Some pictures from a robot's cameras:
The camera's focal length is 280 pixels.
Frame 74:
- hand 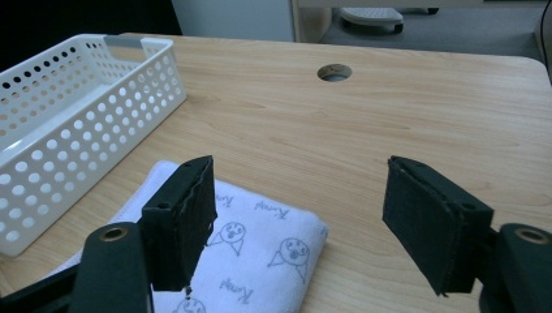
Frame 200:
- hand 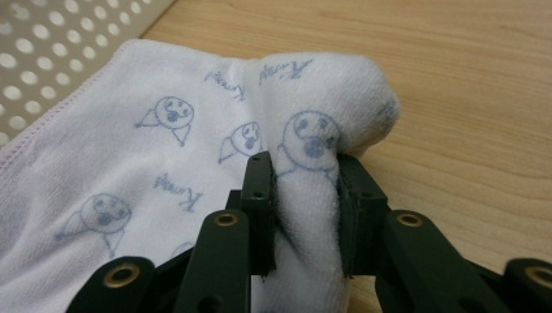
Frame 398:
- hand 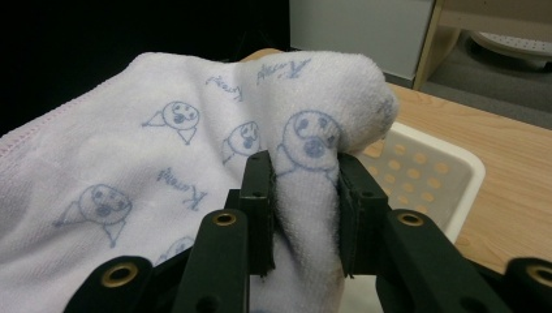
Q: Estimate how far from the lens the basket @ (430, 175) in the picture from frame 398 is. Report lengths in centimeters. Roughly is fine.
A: Approximately 20 cm.
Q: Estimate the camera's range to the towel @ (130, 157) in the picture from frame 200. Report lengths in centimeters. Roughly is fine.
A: Approximately 13 cm.
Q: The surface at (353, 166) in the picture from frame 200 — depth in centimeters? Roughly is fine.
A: Approximately 9 cm.
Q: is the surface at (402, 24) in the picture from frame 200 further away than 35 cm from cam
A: No.
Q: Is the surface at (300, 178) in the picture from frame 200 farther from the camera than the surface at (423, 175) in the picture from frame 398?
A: No.
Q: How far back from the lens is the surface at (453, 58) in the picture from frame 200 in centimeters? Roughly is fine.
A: Approximately 16 cm.
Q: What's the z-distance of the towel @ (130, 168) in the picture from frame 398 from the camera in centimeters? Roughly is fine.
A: Approximately 11 cm.
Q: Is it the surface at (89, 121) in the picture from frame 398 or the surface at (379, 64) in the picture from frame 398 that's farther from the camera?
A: The surface at (379, 64) in the picture from frame 398.
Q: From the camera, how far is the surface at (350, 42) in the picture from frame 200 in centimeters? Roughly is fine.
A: Approximately 19 cm.
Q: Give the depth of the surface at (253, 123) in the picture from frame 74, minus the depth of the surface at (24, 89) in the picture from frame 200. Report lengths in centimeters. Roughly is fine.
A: 15 cm.
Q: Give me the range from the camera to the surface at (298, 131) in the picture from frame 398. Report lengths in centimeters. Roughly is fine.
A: Approximately 9 cm.
